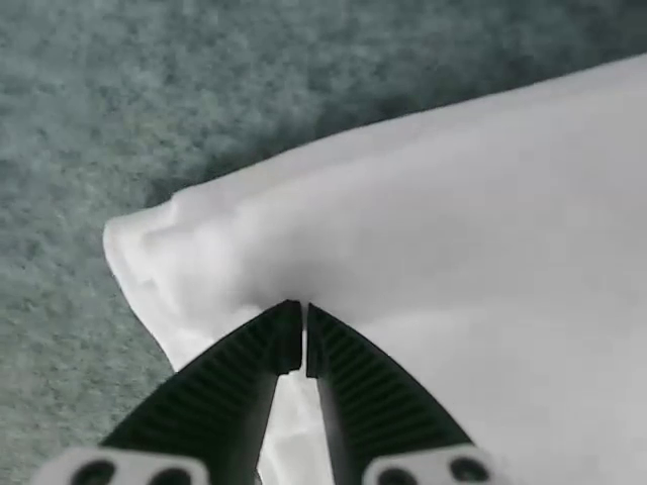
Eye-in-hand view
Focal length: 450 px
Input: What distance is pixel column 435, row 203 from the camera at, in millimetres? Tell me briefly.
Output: About 122 mm.
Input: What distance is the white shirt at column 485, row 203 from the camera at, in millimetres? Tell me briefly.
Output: About 122 mm.
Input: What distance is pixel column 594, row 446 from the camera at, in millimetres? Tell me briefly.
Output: About 166 mm.
